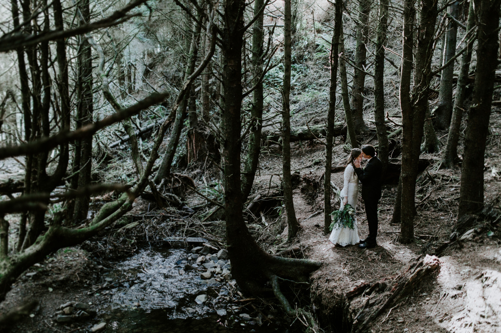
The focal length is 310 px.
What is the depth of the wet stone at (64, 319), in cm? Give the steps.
Endpoints: (55, 318), (72, 319)
Real size ≈ 26.7 cm
Size in the image = sqrt((72 - 55)^2 + (319 - 318)^2) = 17 px
Distance = focal length * real size / size in the image = 310 * 26.7 / 17 = 486.9 cm
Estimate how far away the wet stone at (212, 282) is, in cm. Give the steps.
Endpoints: (201, 281), (221, 284)
Real size ≈ 41.3 cm
Size in the image = sqrt((221 - 201)^2 + (284 - 281)^2) = 20 px
Distance = focal length * real size / size in the image = 310 * 41.3 / 20 = 640.1 cm
